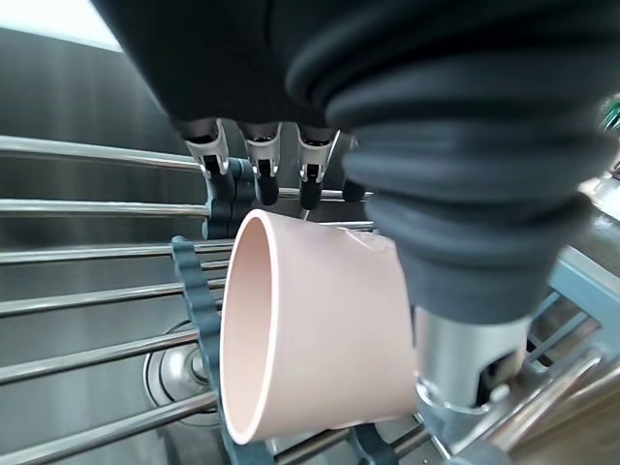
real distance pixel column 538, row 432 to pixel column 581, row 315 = 10.2 centimeters
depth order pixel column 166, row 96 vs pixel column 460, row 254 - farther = Pixel column 166, row 96
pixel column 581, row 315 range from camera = 19.7 centimeters
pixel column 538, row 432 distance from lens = 13.8 centimeters
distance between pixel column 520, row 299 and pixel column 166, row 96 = 9.9 centimeters
